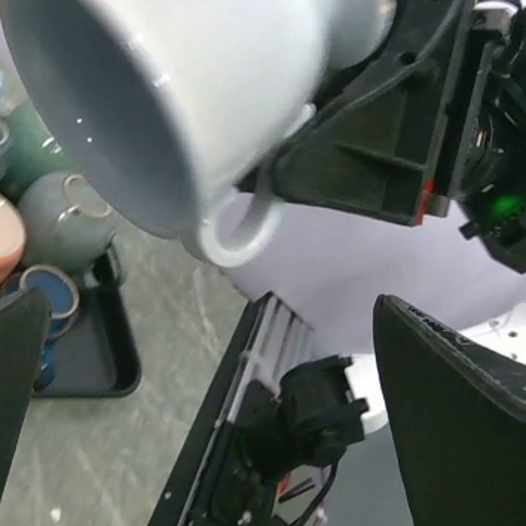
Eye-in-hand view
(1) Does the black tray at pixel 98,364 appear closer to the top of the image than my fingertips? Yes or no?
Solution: No.
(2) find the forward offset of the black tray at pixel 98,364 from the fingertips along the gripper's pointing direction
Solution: 178 mm along the approach axis.
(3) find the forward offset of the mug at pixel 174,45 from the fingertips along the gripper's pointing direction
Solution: 32 mm along the approach axis.
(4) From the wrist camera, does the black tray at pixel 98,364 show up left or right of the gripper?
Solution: Left for the black tray at pixel 98,364.
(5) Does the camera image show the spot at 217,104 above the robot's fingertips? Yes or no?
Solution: Yes.
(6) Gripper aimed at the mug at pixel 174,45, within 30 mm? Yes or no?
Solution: No.
